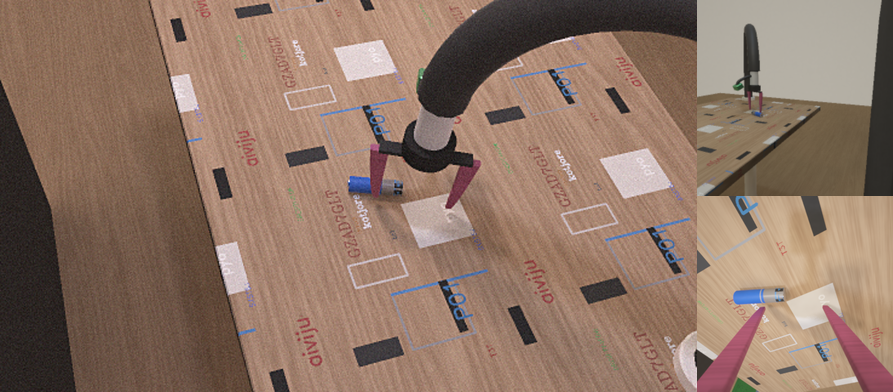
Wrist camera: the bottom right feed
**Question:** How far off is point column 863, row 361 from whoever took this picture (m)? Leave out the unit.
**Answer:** 0.068

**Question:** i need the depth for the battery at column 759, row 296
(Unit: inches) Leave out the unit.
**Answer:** 4.9

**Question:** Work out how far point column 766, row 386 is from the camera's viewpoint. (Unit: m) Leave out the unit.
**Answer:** 0.289

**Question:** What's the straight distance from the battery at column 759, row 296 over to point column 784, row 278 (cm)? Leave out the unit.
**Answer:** 4.3

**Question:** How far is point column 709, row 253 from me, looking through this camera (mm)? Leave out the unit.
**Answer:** 120

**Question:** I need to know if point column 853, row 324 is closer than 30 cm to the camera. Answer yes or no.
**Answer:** Yes

